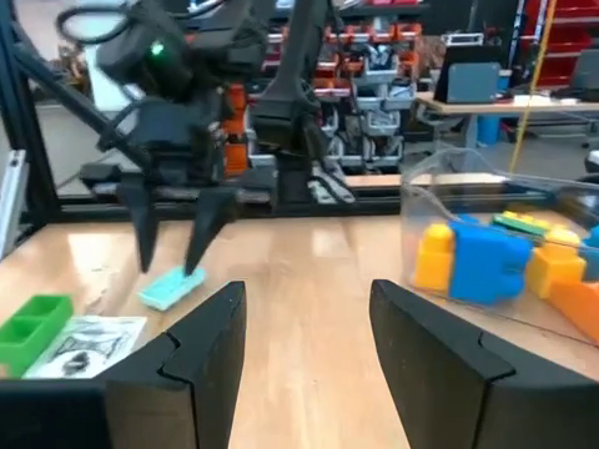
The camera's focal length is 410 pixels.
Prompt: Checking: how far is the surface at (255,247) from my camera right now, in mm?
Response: Around 481 millimeters

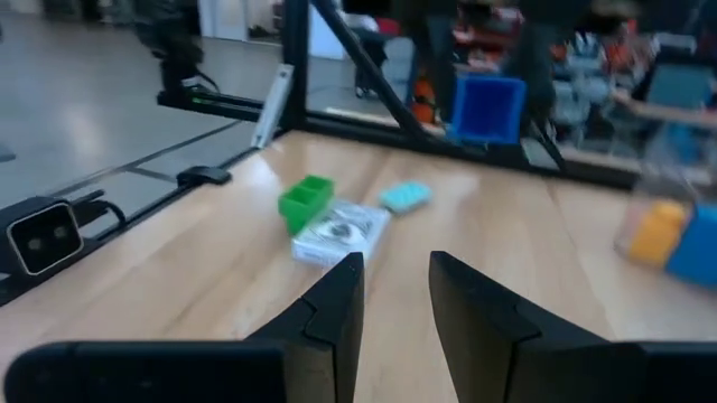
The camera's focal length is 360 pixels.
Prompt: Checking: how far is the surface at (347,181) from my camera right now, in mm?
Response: Around 470 millimeters

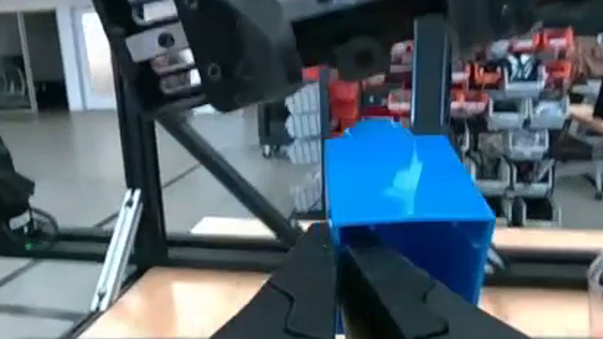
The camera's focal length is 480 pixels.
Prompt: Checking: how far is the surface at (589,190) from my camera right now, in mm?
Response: Around 3355 millimeters

